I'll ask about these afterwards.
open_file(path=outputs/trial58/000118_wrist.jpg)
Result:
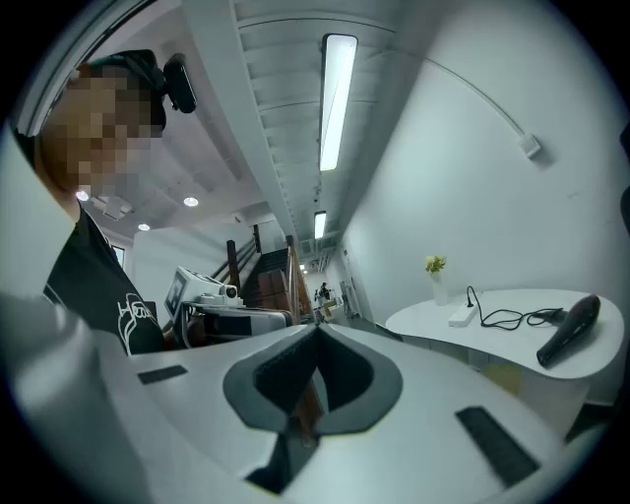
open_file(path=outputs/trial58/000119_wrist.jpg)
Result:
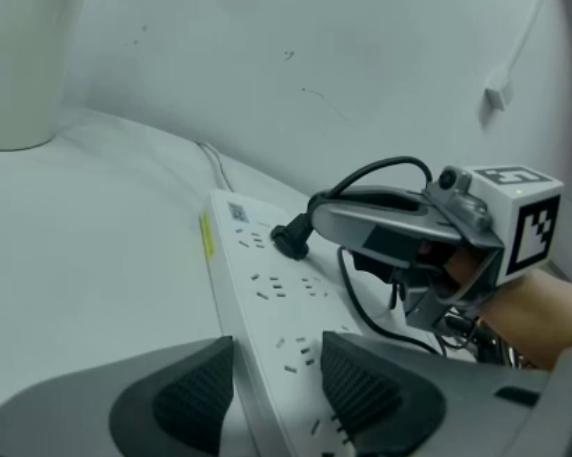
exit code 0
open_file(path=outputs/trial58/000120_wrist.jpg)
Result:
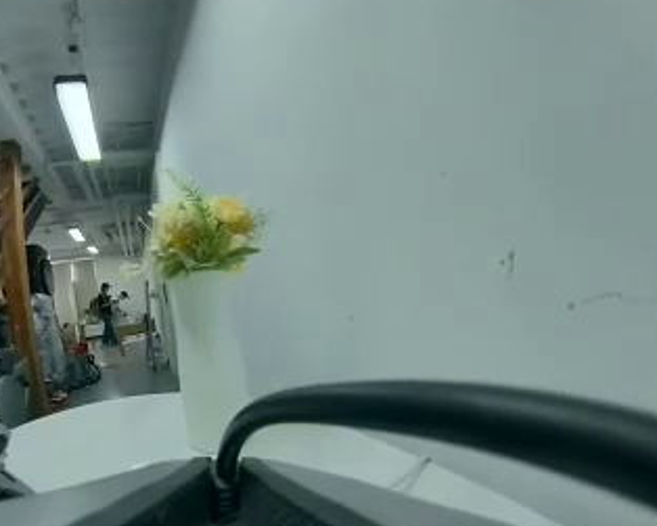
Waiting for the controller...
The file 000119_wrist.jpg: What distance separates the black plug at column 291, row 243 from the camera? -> The camera is separated from the black plug at column 291, row 243 by 0.5 ft.
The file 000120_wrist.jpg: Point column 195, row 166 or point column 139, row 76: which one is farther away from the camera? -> Ranking point column 195, row 166 and point column 139, row 76 by depth, the farther comes out as point column 139, row 76.
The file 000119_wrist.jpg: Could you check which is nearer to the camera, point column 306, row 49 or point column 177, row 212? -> Of point column 306, row 49 and point column 177, row 212, nearest the camera position is point column 177, row 212.
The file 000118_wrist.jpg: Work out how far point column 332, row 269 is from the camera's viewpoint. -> Measured from the camera, point column 332, row 269 is 14.5 ft away.
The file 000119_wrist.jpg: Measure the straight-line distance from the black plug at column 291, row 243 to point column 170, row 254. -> Taking depth into account, the black plug at column 291, row 243 and point column 170, row 254 are 0.3 ft apart.
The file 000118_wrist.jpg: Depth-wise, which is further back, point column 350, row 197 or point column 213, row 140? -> Seen from the camera, of point column 350, row 197 and point column 213, row 140 the further one is point column 350, row 197.
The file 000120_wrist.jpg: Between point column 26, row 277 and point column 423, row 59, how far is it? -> The distance separating point column 423, row 59 and point column 26, row 277 is roughly 9.1 ft.
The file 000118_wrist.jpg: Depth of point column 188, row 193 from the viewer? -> The camera sees point column 188, row 193 at a depth of 6.6 ft.
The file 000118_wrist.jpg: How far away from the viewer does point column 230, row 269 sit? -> The camera's distance to point column 230, row 269 comes out to 9.9 ft.
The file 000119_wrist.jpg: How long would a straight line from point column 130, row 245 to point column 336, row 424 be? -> The distance separating point column 130, row 245 and point column 336, row 424 is roughly 0.5 ft.
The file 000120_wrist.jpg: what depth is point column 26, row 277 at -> The depth at point column 26, row 277 is 5.6 ft.
